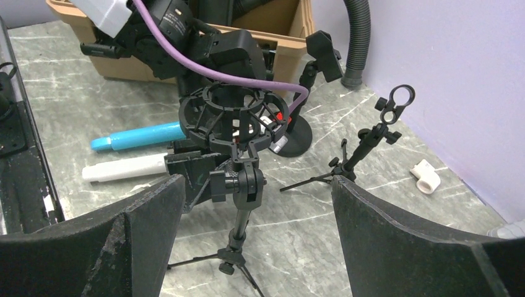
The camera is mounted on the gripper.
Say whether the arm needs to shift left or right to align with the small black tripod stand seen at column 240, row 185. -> The small black tripod stand seen at column 240, row 185 is positioned to the gripper's left.
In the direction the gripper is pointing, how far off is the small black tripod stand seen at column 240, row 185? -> Along the tool axis, the small black tripod stand seen at column 240, row 185 sits beyond the tool tip by 1.4 cm.
